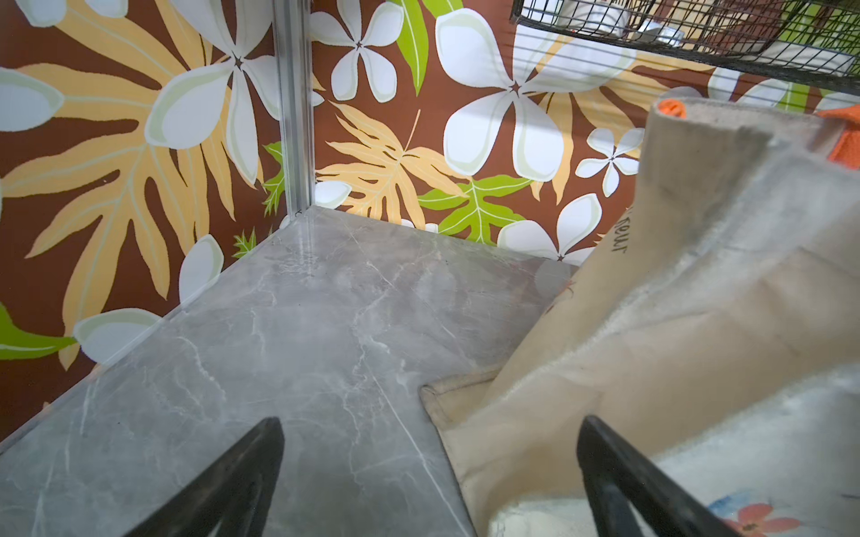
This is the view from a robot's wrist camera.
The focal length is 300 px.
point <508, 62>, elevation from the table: 0.242 m
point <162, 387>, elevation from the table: 0.000 m
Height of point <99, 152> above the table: 0.127 m
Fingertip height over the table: 0.132 m
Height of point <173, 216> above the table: 0.055 m
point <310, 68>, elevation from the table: 0.188 m
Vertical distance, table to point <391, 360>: 0.000 m
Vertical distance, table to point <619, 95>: 0.230 m
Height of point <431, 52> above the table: 0.236 m
